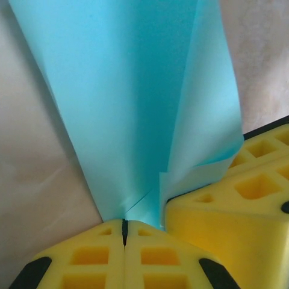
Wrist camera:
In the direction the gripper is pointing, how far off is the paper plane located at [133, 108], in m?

0.016m.

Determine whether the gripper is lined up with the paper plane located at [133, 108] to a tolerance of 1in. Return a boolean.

False

